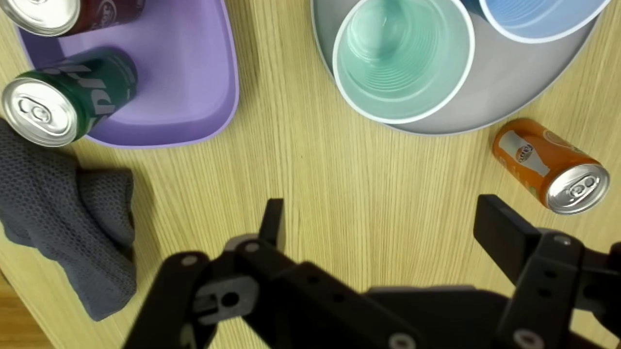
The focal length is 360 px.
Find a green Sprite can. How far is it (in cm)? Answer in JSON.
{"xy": [92, 92], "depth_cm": 27.5}
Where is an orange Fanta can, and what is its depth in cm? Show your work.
Position in the image: (548, 164)
Edge pixels: (531, 193), (565, 141)
Size in pixels = sqrt((565 - 531)^2 + (193 - 141)^2) = 62 px
Real size: about 5.9 cm
Depth = focal length * real size / size in pixels = 360 * 5.9 / 62 = 34.3 cm
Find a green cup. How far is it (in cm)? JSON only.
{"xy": [405, 63], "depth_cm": 31.6}
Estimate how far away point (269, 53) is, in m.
0.343
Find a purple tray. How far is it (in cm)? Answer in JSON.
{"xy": [194, 102], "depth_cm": 36.5}
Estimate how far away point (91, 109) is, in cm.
27.4
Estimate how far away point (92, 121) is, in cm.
28.0
